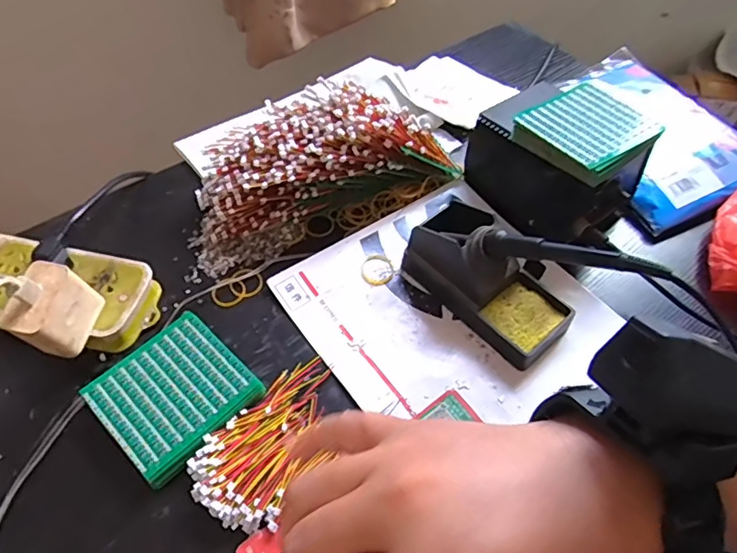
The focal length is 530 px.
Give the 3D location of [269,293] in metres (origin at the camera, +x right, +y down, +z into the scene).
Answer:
(-0.091, 0.016, 0.488)

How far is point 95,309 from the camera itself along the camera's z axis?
0.429 meters

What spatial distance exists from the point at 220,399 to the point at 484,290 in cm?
23.2

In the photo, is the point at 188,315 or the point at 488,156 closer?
the point at 188,315

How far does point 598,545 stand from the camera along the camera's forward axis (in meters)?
0.169

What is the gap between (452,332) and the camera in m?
0.470

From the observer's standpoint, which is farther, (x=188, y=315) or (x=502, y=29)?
(x=502, y=29)

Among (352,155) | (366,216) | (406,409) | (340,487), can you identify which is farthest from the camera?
(366,216)

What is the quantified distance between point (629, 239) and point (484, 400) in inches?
10.52

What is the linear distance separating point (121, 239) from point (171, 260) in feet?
0.186

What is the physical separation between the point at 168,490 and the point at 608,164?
42.8 centimetres

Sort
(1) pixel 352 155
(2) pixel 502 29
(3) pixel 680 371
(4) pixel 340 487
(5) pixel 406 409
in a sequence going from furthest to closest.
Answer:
(2) pixel 502 29 → (1) pixel 352 155 → (5) pixel 406 409 → (4) pixel 340 487 → (3) pixel 680 371

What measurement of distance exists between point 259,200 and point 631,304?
357 millimetres

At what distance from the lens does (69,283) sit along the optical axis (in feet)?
1.296

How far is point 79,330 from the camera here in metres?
0.414

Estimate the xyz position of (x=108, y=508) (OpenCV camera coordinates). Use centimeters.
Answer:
(-18.5, 16.5, 38.3)

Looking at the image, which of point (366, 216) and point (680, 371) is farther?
point (366, 216)

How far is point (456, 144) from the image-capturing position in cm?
62.3

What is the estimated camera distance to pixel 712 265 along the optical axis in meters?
0.499

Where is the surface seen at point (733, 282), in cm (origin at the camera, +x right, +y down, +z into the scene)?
(34.0, 0.6, 47.9)

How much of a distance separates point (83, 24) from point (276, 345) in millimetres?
741

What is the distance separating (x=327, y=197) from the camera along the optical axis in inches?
21.66

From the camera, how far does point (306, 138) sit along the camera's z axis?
1.594 feet
